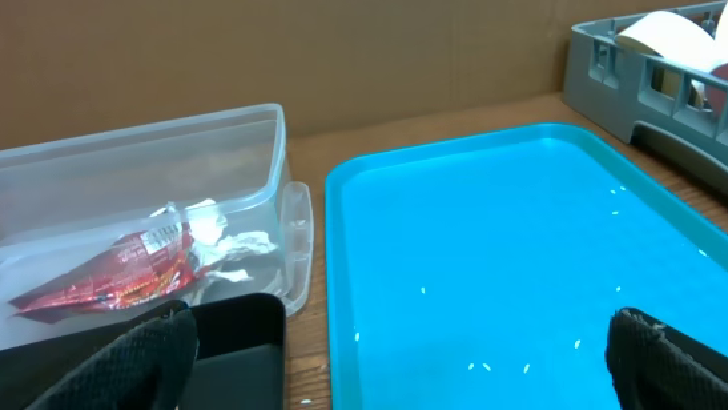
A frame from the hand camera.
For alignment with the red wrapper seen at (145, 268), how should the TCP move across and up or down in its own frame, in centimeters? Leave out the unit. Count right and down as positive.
-17.8, 11.9
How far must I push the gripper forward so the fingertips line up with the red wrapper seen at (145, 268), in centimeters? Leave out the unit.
16.7
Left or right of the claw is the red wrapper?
left
